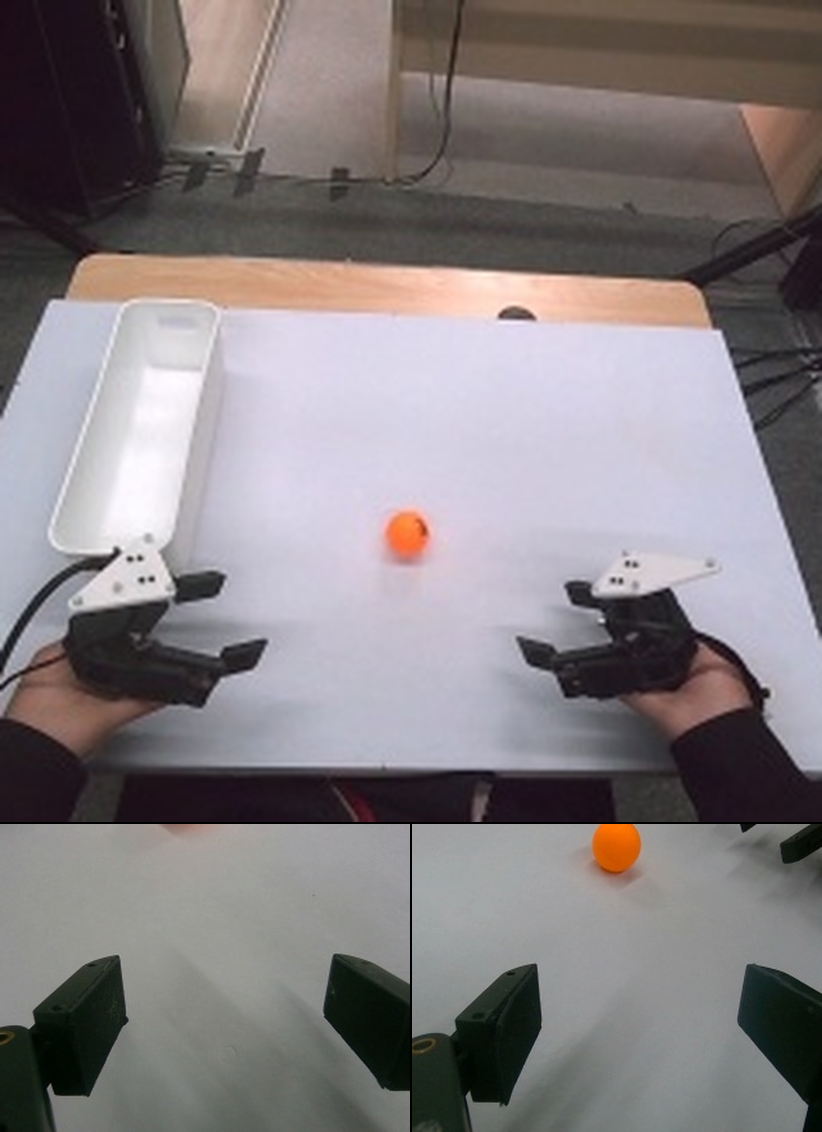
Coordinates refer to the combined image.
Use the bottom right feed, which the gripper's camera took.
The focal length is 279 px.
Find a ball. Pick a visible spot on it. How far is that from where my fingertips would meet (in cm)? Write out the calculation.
Where the fingertips would meet: at (637, 983), depth ≈ 11.2 cm
Ball: at (616, 846), depth ≈ 21.5 cm
Forward = object depth − fingertip depth = 21.5 − 11.2 = 10.3 cm
Right of the fingertips ≈ -0.7 cm
Down from the fingertips ≈ -10.4 cm
Distance = √(forward² + right² + down²) = √(10.3² + (-0.7)² + (-10.4)²) = 14.7 cm
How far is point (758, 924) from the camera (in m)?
0.237
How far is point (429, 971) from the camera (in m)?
0.157
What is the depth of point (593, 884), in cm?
22.6
